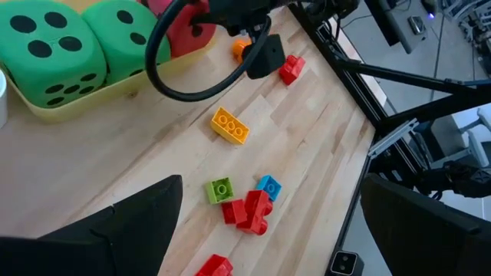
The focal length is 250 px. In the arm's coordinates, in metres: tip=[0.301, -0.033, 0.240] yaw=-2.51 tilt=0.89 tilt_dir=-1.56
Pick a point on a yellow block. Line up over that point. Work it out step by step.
Yellow block: pixel (229, 124)
Spot straight below the gripper: (138, 211)
Offset right in the image ~ 0.116 m
Offset up in the image ~ 0.138 m
Image right, in the arm's axes = (cos(yaw), sin(yaw)) = (cos(-2.51), sin(-2.51)) = (-0.807, -0.590)
Image up, in the arm's axes = (-sin(yaw), cos(yaw)) = (0.590, -0.807)
Move = offset right * image right + offset up * image up = 0.116 * (-0.807, -0.590) + 0.138 * (0.590, -0.807) = (-0.012, -0.180) m
New position = tip + move = (0.301, -0.033) + (-0.012, -0.180) = (0.289, -0.213) m
Length of the move = sqrt((-0.012)**2 + (-0.180)**2) = 0.180 m
Lined up before the move (within 0.02 m)? 0.180 >= 0.02, so no
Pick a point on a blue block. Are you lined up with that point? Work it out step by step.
Blue block: pixel (268, 186)
Spot straight below the gripper: (138, 211)
Offset right in the image ~ 0.190 m
Offset up in the image ~ 0.044 m
Image right, in the arm's axes = (cos(yaw), sin(yaw)) = (cos(-2.51), sin(-2.51)) = (-0.807, -0.590)
Image up, in the arm's axes = (-sin(yaw), cos(yaw)) = (0.590, -0.807)
Move = offset right * image right + offset up * image up = 0.190 * (-0.807, -0.590) + 0.044 * (0.590, -0.807) = (-0.127, -0.148) m
New position = tip + move = (0.301, -0.033) + (-0.127, -0.148) = (0.174, -0.181) m
Length of the move = sqrt((-0.127)**2 + (-0.148)**2) = 0.195 m
Lined up (within 0.02 m)? 0.195 >= 0.02, so no
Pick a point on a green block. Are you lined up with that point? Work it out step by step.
Green block: pixel (220, 188)
Spot straight below the gripper: (138, 211)
Offset right in the image ~ 0.106 m
Offset up in the image ~ 0.035 m
Image right, in the arm's axes = (cos(yaw), sin(yaw)) = (cos(-2.51), sin(-2.51)) = (-0.807, -0.590)
Image up, in the arm's axes = (-sin(yaw), cos(yaw)) = (0.590, -0.807)
Move = offset right * image right + offset up * image up = 0.106 * (-0.807, -0.590) + 0.035 * (0.590, -0.807) = (-0.065, -0.091) m
New position = tip + move = (0.301, -0.033) + (-0.065, -0.091) = (0.236, -0.124) m
Length of the move = sqrt((-0.065)**2 + (-0.091)**2) = 0.112 m
Lined up (within 0.02 m)? 0.112 >= 0.02, so no
